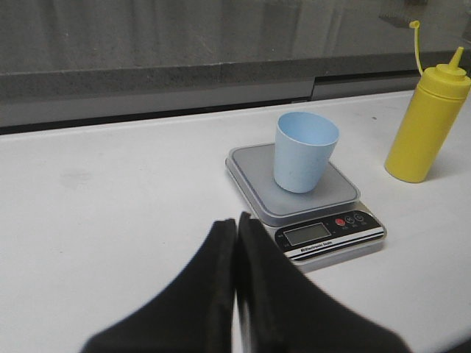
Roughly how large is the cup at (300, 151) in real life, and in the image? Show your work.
True size ≈ 10.1 cm
Opposite edges: (288, 189), (313, 114)
Size in the image = √((313 − 288)² + (189 − 114)²) = 79 px
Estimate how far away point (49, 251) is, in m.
0.390
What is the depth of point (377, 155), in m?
0.613
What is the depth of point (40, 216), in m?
0.428
